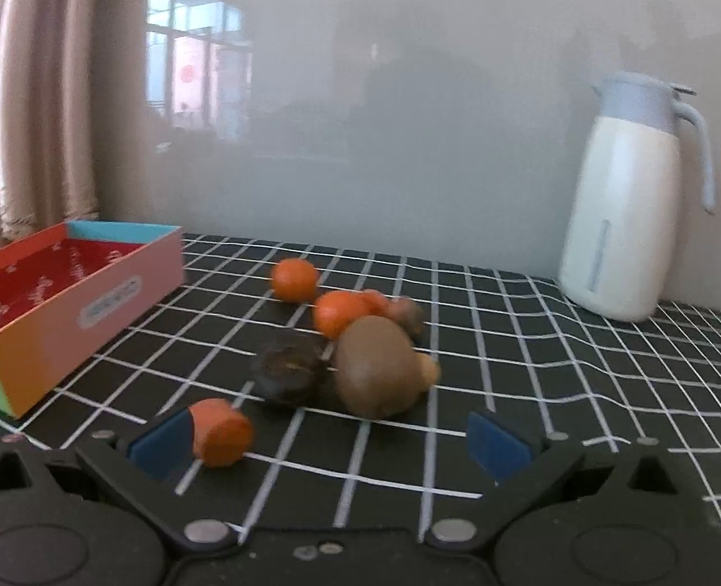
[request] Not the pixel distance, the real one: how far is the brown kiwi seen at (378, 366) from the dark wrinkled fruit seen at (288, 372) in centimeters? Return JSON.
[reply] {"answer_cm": 5.3}
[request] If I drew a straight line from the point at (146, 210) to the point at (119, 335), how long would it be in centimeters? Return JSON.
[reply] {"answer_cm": 36.5}
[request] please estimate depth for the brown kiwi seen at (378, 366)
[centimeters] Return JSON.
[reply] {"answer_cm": 21.7}
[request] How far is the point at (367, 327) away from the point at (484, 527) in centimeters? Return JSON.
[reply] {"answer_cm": 18.3}
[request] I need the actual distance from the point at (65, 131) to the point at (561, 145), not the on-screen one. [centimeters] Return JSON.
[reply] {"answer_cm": 69.0}
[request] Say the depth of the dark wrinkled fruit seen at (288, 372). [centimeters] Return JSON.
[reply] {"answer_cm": 23.2}
